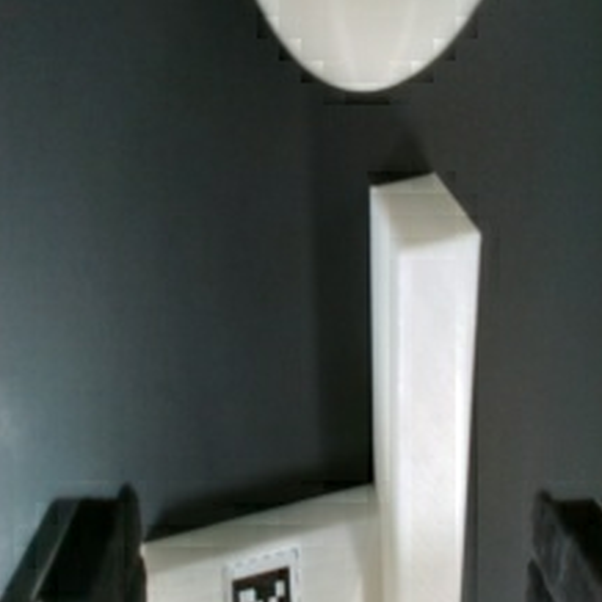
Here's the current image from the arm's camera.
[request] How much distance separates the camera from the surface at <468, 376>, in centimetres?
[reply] 11.9 cm
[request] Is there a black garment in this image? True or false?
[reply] false
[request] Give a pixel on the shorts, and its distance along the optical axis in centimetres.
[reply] No shorts in view, so I can't say.
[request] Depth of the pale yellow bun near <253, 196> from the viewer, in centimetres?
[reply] This image doesn't seem to have a pale yellow bun in it.
